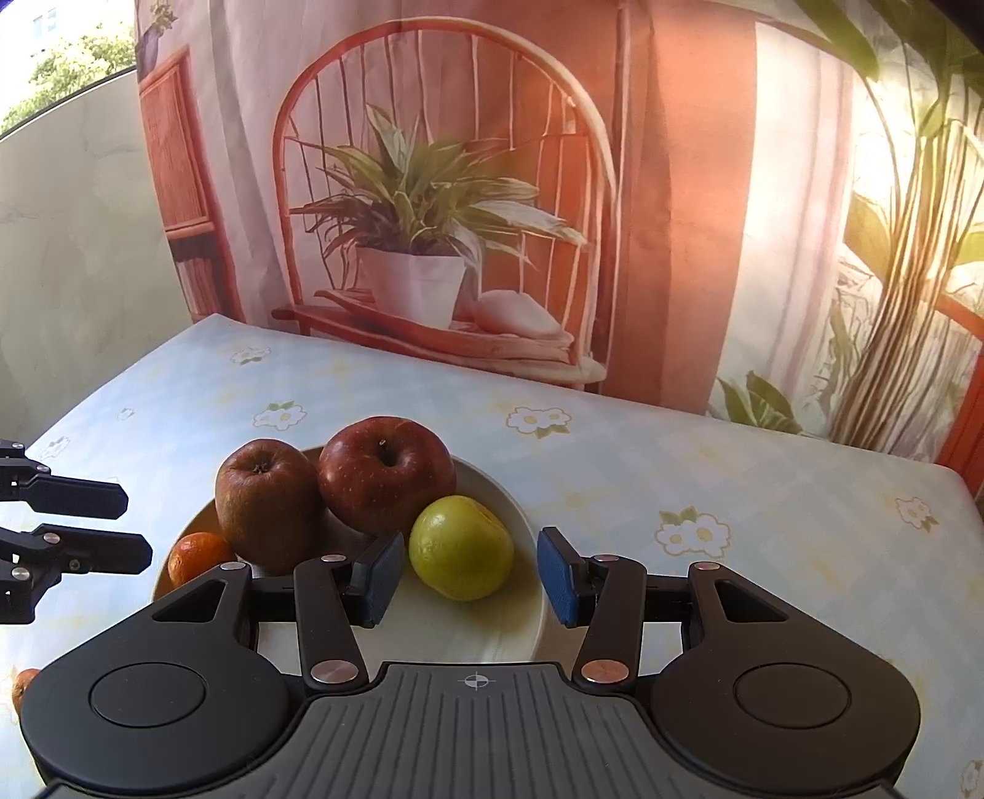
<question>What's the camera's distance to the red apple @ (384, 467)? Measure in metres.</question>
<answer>0.210 m</answer>
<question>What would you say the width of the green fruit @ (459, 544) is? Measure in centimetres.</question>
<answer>4.6 cm</answer>
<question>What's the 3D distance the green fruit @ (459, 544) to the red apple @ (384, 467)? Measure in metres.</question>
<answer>0.052 m</answer>
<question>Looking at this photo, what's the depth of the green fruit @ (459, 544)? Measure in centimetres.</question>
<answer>18.6 cm</answer>
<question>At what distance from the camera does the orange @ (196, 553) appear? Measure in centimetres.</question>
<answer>18.7 cm</answer>
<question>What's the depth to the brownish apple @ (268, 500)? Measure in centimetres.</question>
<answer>19.8 cm</answer>
